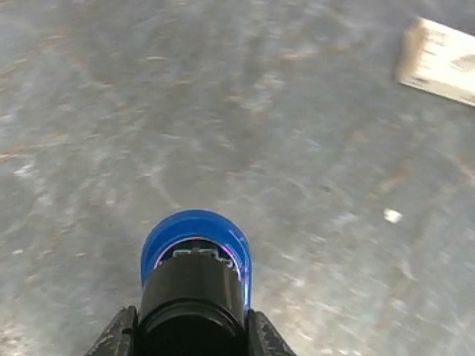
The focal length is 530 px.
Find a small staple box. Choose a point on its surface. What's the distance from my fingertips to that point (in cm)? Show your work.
Where the fingertips would meet: pixel (195, 323), depth ~ 14.9 cm
Small staple box: pixel (455, 65), depth ~ 28.1 cm
Ahead = object depth - fingertip depth = 28.1 - 14.9 = 13.2 cm
Right of the fingertips ~ 13.7 cm
Down from the fingertips ~ -12.0 cm
Distance = sqrt(ahead**2 + right**2 + down**2) = sqrt(13.2**2 + 13.7**2 + (-12.0)**2) = 22.5 cm
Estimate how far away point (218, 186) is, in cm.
27.4
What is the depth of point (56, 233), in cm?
25.8
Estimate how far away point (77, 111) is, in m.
0.259
